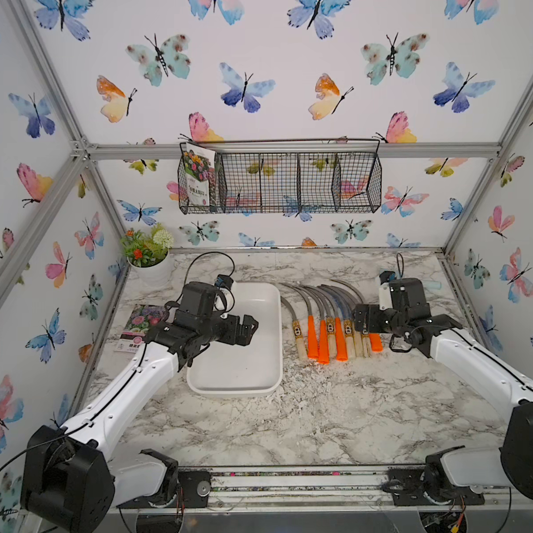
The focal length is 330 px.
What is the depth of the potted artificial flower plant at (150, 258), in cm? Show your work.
Edges: (146, 231), (154, 286)
Actual size: about 18.4 cm
Size in pixels = sqrt((154 - 146)^2 + (286 - 231)^2) = 56 px
Distance from the camera = focal length * actual size / size in pixels = 330 * 18.4 / 56 = 108.4 cm
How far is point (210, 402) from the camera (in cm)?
88.4
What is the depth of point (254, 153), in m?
0.94
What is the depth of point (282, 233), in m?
1.24
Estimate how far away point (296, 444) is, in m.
0.82
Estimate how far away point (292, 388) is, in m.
0.91
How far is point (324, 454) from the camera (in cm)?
80.7
